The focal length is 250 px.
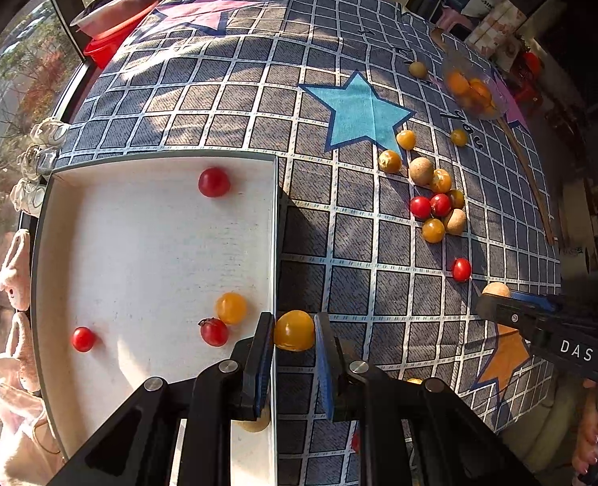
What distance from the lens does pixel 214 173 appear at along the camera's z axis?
170 millimetres

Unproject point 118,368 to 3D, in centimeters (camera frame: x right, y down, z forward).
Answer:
(-14.7, 10.0, 14.1)

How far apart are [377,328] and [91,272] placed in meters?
0.248

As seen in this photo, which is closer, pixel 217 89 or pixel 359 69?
pixel 217 89

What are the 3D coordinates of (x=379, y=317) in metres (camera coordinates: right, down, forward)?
(0.067, 0.061, 0.189)

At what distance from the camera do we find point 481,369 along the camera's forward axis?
0.198 m

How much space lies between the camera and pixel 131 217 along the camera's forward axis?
16.8 centimetres

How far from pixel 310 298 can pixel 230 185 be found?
0.105 metres

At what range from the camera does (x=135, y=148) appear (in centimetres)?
18.3

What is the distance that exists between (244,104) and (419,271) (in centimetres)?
22.6

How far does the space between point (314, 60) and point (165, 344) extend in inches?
12.95

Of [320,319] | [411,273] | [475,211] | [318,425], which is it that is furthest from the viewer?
[475,211]

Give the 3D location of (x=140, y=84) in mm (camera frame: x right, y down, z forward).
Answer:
(-177, -184, 193)

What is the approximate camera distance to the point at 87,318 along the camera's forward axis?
0.470 ft

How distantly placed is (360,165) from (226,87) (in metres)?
0.157

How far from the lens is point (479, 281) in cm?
21.4

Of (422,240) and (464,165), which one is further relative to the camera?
(464,165)

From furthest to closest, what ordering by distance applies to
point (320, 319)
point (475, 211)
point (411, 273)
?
point (475, 211) → point (411, 273) → point (320, 319)

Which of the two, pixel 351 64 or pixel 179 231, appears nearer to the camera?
pixel 179 231

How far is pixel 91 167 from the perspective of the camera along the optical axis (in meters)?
0.142

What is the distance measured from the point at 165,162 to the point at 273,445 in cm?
22.1

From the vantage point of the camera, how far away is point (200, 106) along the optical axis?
201 millimetres

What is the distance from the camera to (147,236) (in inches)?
6.60
